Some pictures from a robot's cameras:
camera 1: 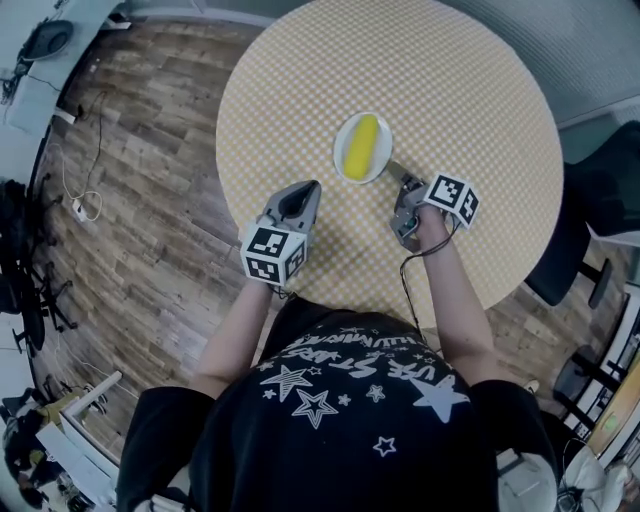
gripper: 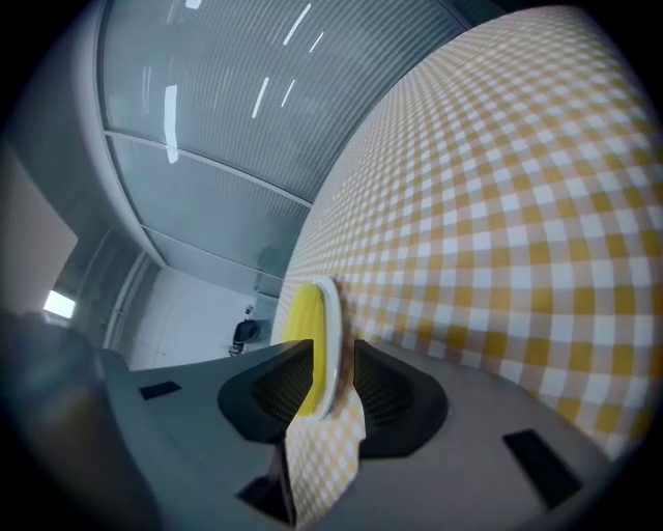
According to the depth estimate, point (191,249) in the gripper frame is 1373 mm from the camera.
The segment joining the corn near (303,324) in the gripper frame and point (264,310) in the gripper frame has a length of 2249 mm.
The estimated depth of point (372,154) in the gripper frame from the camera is 243 mm.
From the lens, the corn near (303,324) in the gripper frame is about 169 mm away.
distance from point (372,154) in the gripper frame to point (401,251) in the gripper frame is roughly 223 mm
